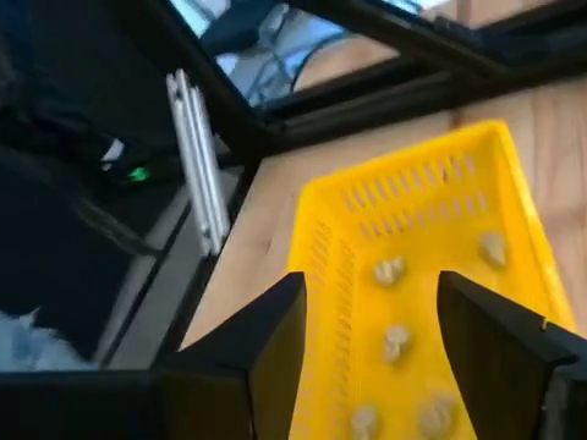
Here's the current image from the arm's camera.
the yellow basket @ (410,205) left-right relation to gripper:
right
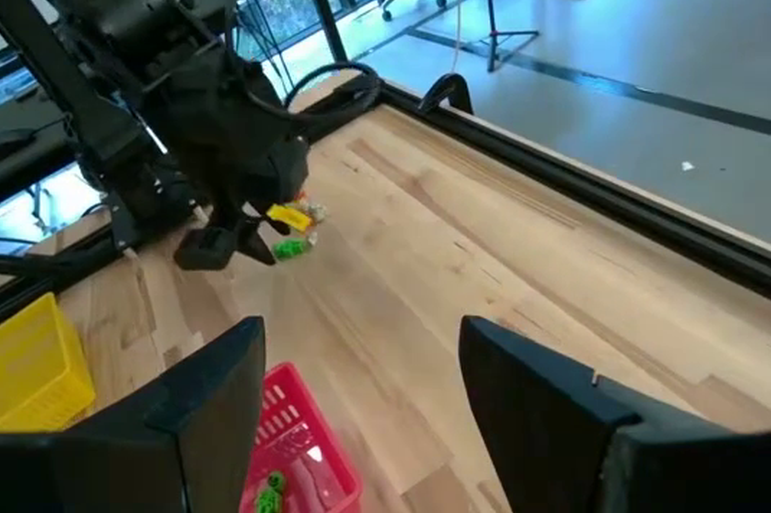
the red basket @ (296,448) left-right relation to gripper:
left
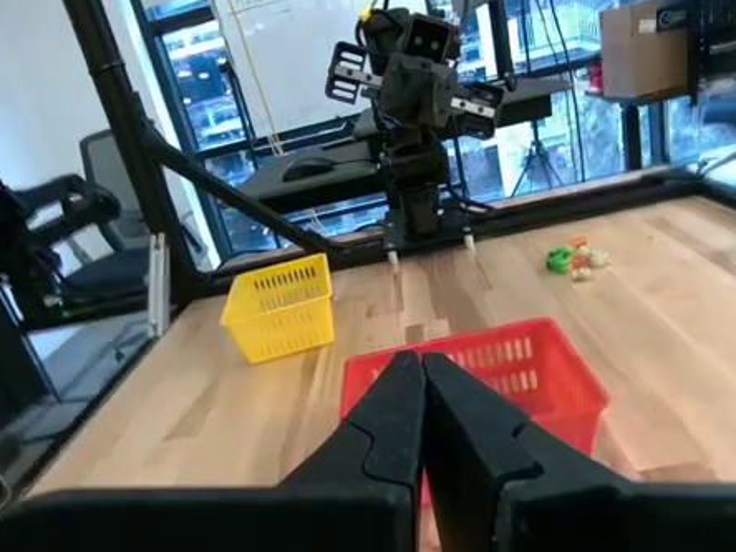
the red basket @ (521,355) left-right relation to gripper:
right
